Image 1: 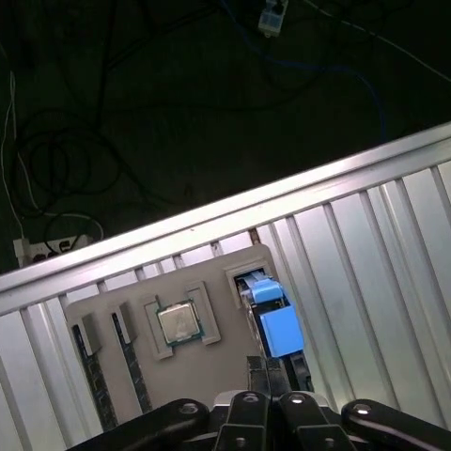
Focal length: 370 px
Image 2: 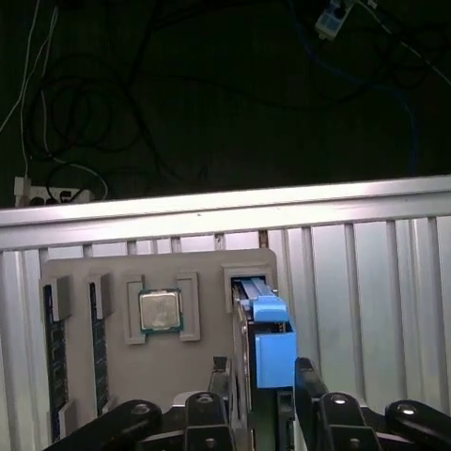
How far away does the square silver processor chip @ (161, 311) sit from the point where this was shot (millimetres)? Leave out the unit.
316
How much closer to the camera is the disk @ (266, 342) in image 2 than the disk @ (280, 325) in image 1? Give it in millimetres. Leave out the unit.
33
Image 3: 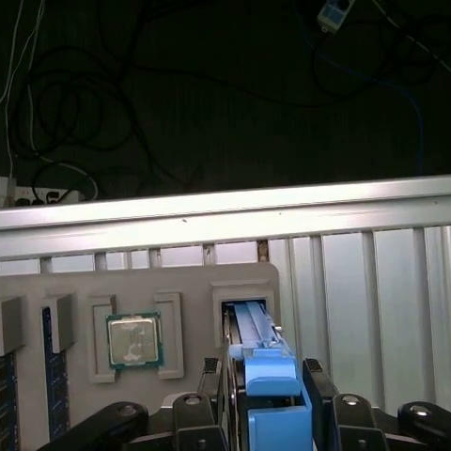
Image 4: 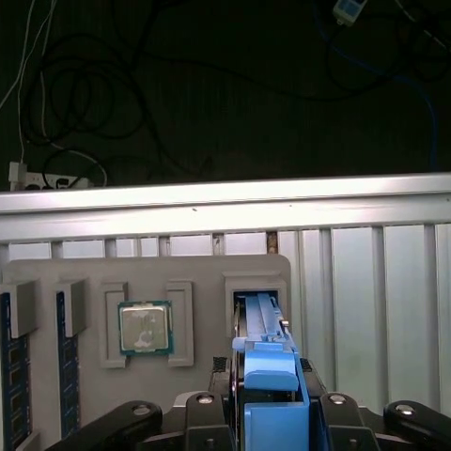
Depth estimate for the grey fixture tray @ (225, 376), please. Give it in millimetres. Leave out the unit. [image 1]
360
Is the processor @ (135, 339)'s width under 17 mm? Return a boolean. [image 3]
false
